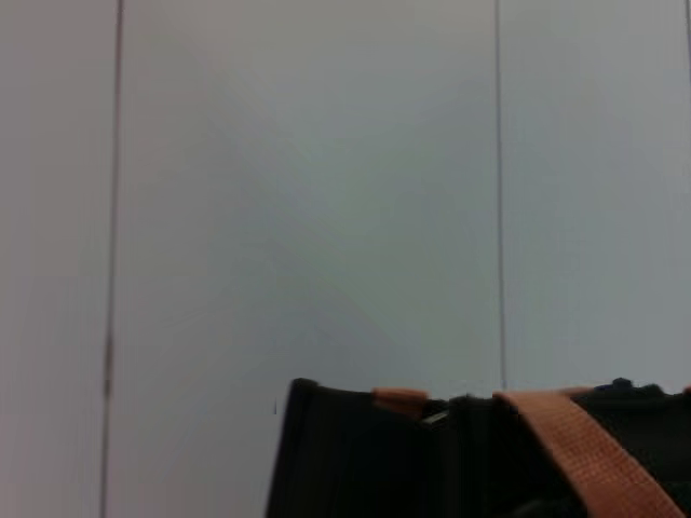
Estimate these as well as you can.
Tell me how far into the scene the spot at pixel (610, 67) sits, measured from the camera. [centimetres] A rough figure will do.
79 centimetres
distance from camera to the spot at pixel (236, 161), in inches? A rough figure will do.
21 inches
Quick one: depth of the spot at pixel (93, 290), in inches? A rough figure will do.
20 inches
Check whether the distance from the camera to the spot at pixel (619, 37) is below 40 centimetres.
No
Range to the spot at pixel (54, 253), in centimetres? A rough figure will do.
50 centimetres
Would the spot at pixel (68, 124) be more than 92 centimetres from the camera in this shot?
No
